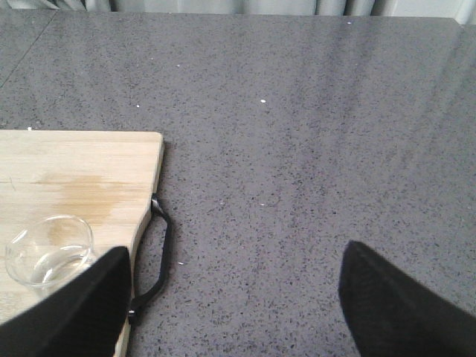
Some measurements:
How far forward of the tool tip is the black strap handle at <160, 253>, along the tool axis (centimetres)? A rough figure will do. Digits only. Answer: 16
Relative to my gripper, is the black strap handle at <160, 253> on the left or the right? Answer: left
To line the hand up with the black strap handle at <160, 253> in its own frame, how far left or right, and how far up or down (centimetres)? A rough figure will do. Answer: left: 7 / down: 10
